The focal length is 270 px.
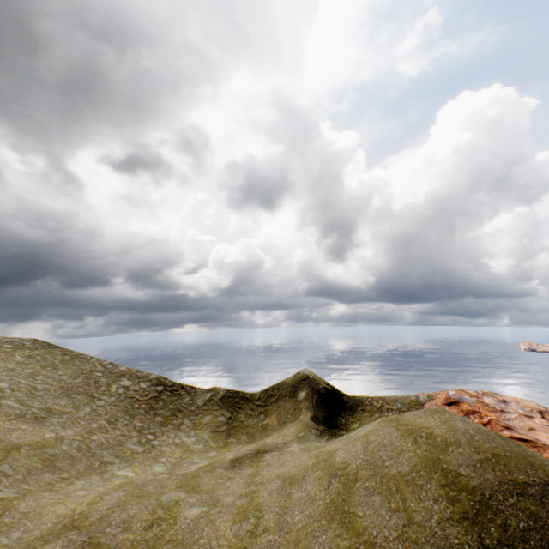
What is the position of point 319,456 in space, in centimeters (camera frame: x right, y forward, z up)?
(199, 1211, -804)

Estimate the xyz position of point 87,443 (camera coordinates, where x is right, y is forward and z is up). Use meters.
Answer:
(-12.00, 17.58, -10.85)

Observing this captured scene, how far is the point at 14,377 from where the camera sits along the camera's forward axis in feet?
71.8

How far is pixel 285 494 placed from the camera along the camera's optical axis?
33.5 ft

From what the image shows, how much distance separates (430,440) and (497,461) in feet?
5.82

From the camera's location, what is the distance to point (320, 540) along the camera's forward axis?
7566 mm

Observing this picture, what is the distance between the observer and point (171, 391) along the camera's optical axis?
29.2m

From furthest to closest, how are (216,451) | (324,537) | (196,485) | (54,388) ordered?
(54,388) → (216,451) → (196,485) → (324,537)

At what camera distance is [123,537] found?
862cm

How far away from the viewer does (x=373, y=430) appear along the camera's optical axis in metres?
11.1

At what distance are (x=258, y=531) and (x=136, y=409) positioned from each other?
824 inches

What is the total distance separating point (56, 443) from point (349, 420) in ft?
75.9

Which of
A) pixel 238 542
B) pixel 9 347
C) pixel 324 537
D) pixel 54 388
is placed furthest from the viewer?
pixel 9 347

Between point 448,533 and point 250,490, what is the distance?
766cm

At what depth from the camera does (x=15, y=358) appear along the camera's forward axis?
26.0 metres

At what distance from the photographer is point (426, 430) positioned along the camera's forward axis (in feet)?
32.2

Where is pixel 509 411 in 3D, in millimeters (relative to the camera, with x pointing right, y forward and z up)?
(20152, 23578, -11752)

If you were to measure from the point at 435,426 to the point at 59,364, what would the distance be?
3275 cm

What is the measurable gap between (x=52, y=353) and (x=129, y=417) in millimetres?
12809

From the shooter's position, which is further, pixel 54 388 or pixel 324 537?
pixel 54 388

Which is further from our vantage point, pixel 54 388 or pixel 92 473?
pixel 54 388

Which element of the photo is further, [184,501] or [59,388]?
[59,388]

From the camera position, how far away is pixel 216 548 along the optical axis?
27.7 feet
